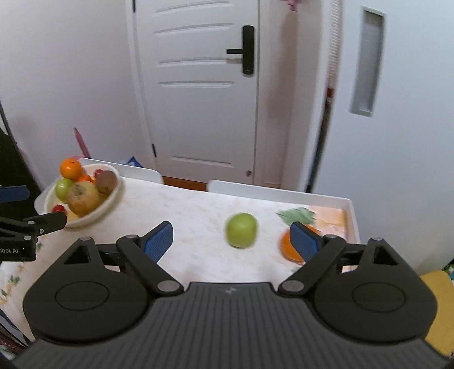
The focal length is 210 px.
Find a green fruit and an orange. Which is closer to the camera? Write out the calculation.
Green fruit: pixel (241, 227), depth ~ 30.4 cm
Orange: pixel (71, 169), depth ~ 39.2 cm
Comparison: 30.4 < 39.2
Answer: green fruit
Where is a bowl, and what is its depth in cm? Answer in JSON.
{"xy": [51, 201], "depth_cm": 36.0}
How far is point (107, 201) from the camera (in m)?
0.359
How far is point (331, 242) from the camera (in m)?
0.083
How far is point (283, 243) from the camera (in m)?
0.299
